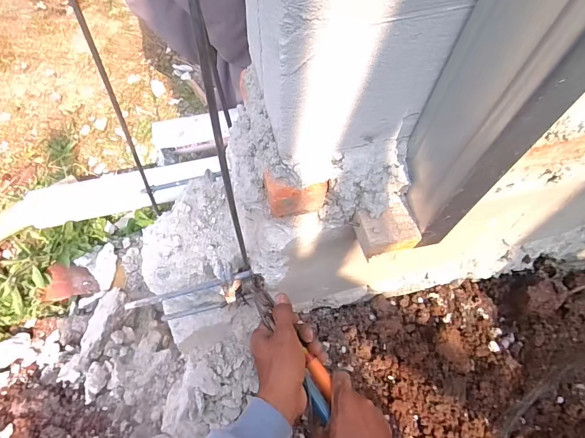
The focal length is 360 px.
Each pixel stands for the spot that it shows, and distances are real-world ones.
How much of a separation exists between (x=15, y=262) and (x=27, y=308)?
0.433 ft

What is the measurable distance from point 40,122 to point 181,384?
1.094 meters

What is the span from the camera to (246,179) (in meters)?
0.381

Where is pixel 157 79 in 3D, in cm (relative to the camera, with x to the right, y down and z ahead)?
(-50.2, -51.6, 131.0)

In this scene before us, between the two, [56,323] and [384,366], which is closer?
[384,366]

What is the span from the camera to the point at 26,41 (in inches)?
53.63

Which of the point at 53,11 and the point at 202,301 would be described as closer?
the point at 202,301

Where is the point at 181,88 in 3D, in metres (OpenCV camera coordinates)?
(-0.408, -0.476, 1.295)

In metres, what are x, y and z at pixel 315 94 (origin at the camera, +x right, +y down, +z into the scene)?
(0.016, -0.090, 0.262)

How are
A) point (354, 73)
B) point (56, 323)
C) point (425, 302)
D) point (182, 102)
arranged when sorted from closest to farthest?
point (354, 73) < point (425, 302) < point (56, 323) < point (182, 102)

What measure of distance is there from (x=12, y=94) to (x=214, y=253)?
130.6 centimetres

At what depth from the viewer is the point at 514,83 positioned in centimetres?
21.1

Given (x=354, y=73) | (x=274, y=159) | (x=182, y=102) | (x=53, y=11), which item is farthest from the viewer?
(x=53, y=11)

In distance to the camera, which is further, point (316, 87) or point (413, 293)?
point (413, 293)

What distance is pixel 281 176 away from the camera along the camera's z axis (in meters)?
0.328

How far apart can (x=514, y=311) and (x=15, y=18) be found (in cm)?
197.3

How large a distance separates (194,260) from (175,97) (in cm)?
98.0

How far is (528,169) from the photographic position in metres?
0.411

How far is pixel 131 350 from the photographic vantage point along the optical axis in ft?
2.525

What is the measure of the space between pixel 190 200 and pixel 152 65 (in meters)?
1.096

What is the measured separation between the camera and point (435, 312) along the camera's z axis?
618 mm

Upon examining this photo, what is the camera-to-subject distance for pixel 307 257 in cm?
43.3

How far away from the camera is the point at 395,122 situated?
1.036ft
